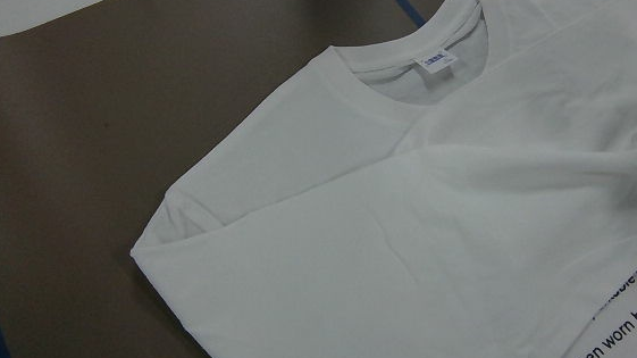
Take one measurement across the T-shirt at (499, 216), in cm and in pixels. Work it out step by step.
True size ≈ 28.6 cm
Edges: (344, 47), (590, 316)
Size in the image = sqrt((590 - 344)^2 + (316 - 47)^2) = 365 px
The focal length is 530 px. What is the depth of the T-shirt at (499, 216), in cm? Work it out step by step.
Distance from the camera = focal length * true size / size in the image = 530 * 28.6 / 365 = 41.5 cm
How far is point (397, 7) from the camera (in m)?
0.487
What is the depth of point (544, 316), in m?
0.371
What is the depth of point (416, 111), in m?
0.439
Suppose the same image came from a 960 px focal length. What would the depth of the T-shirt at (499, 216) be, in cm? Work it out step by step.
Distance from the camera = focal length * true size / size in the image = 960 * 28.6 / 365 = 75.2 cm
